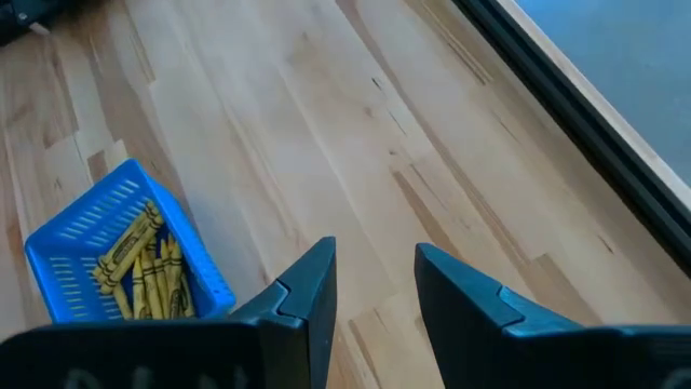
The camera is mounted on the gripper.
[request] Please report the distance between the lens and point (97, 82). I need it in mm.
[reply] ~395 mm
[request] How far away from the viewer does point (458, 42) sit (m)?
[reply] ~0.330 m
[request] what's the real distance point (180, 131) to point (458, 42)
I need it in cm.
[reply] ~28.8 cm
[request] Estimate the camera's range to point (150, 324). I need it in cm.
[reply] ~3.5 cm
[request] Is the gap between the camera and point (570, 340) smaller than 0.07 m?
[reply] yes
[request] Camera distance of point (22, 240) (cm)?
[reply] ~35.3 cm
